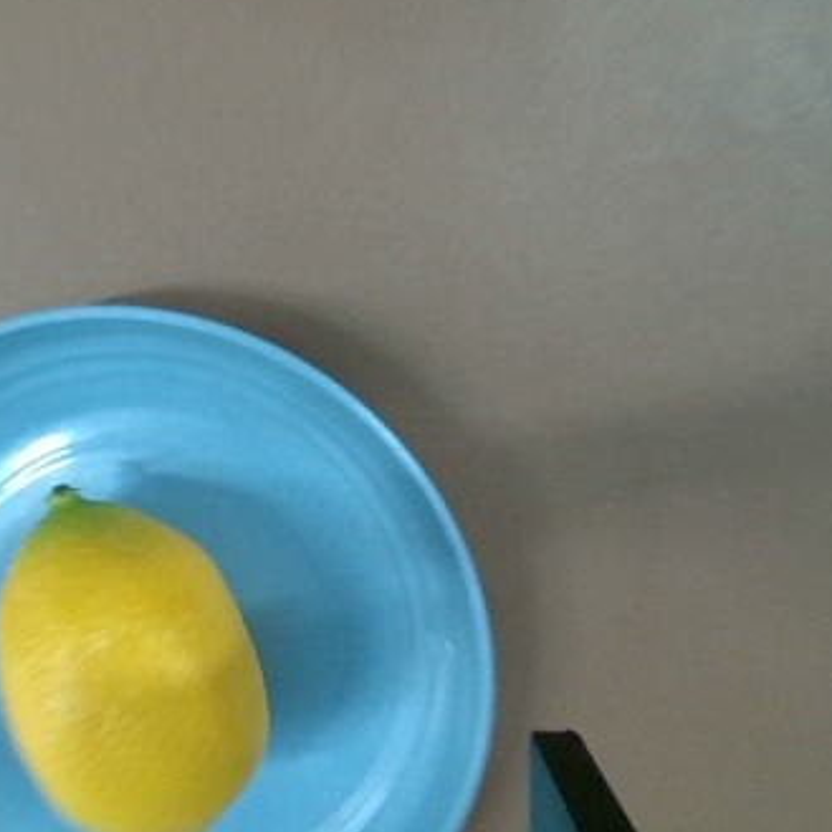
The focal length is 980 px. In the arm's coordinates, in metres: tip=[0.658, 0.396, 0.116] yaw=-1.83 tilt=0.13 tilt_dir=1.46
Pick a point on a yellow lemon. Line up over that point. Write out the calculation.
Yellow lemon: pixel (127, 663)
Going straight down, the gripper lands at: (316, 554)
Error right in the image ≈ -0.039 m
Error up in the image ≈ -0.010 m
Image right, in the arm's axes = (cos(yaw), sin(yaw)) = (cos(-1.83), sin(-1.83)) = (-0.256, -0.967)
Image up, in the arm's axes = (-sin(yaw), cos(yaw)) = (0.967, -0.256)
Move = error right * image right + error up * image up = -0.039 * (-0.256, -0.967) + (-0.010) * (0.967, -0.256) = (0.000, 0.040) m
Target = tip + move = (0.658, 0.396) + (0.000, 0.040) = (0.658, 0.436) m
Distance to move = sqrt(0.000^2 + 0.040^2) = 0.040 m
Already lined up (within 0.02 m)? 0.040 >= 0.02, so no
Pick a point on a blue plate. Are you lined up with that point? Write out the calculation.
Blue plate: pixel (352, 512)
Going straight down, the gripper lands at: (316, 554)
Error right in the image ≈ 0.010 m
Error up in the image ≈ 0.013 m
Image right, in the arm's axes = (cos(yaw), sin(yaw)) = (cos(-1.83), sin(-1.83)) = (-0.256, -0.967)
Image up, in the arm's axes = (-sin(yaw), cos(yaw)) = (0.967, -0.256)
Move = error right * image right + error up * image up = 0.010 * (-0.256, -0.967) + 0.013 * (0.967, -0.256) = (0.010, -0.013) m
Target = tip + move = (0.658, 0.396) + (0.010, -0.013) = (0.668, 0.383) m
Distance to move = sqrt(0.010^2 + (-0.013)^2) = 0.016 m
Lined up (within 0.02 m)? 0.016 < 0.02, so yes
